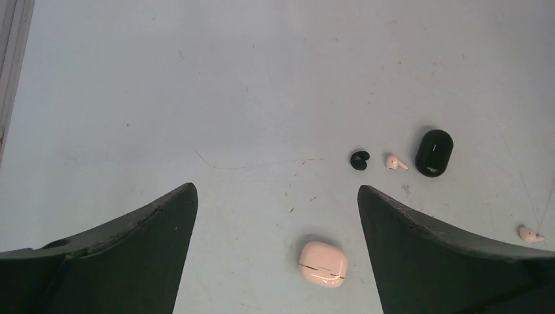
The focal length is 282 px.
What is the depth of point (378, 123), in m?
0.387
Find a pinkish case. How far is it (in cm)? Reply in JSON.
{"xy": [322, 263], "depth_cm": 30.9}
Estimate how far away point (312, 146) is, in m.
0.370
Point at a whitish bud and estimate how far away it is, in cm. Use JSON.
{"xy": [396, 163], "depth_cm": 36.5}
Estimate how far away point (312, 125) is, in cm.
37.8
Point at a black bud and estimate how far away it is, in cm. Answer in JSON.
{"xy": [359, 160], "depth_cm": 36.1}
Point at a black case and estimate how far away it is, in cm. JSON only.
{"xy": [434, 153], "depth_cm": 35.6}
